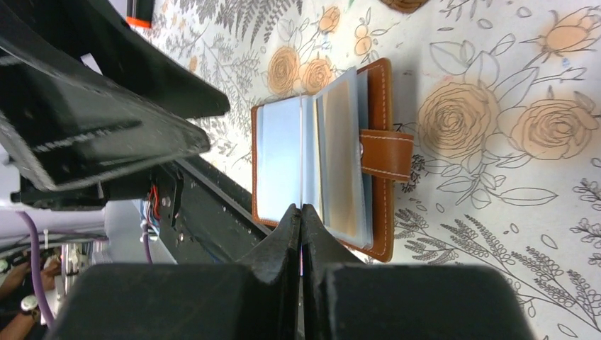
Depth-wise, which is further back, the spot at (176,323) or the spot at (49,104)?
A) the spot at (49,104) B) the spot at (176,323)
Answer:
A)
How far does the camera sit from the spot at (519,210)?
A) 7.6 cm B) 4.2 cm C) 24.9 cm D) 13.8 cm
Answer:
D)
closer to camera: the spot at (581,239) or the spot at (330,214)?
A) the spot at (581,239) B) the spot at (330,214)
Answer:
A)
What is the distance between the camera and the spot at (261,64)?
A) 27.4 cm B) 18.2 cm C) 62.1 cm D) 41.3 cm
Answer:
A)
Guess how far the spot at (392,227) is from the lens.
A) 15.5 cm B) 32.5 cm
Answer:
A)
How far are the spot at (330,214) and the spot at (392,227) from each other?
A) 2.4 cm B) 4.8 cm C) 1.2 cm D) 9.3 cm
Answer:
B)
